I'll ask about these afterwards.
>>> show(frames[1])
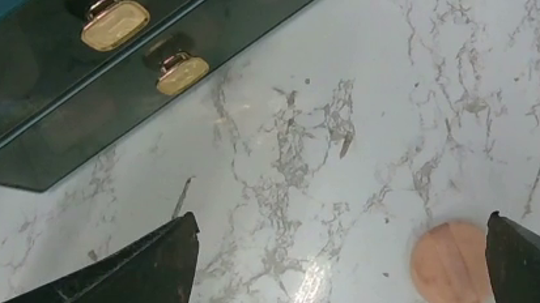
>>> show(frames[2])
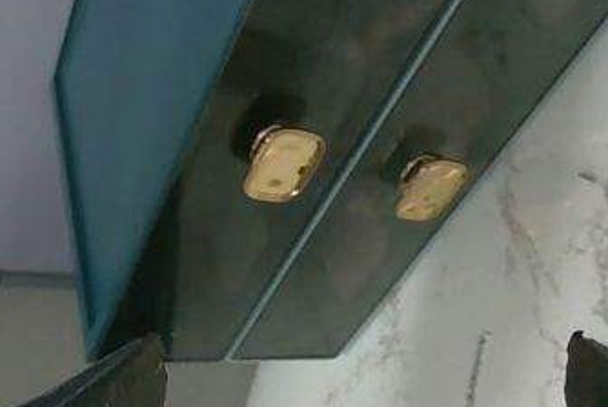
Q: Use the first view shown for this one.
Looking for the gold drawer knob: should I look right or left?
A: left
